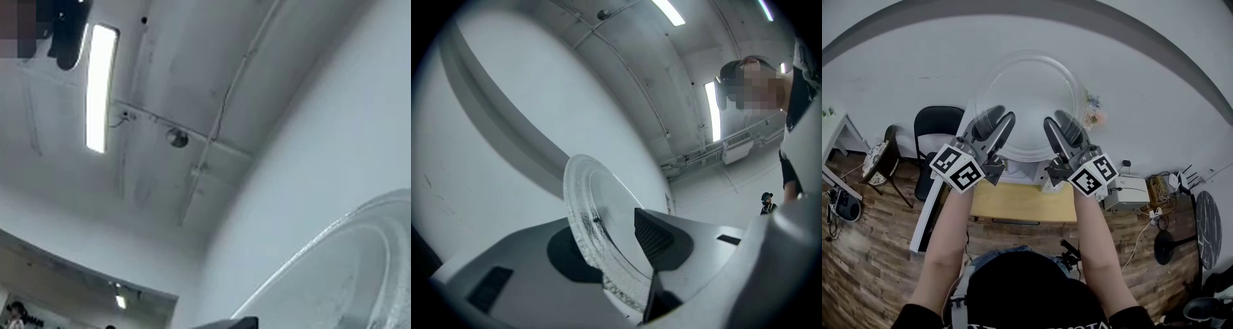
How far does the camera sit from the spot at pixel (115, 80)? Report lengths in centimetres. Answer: 276 centimetres
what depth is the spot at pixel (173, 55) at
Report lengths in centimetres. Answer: 224 centimetres
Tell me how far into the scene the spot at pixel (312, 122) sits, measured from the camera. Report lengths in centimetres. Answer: 119 centimetres
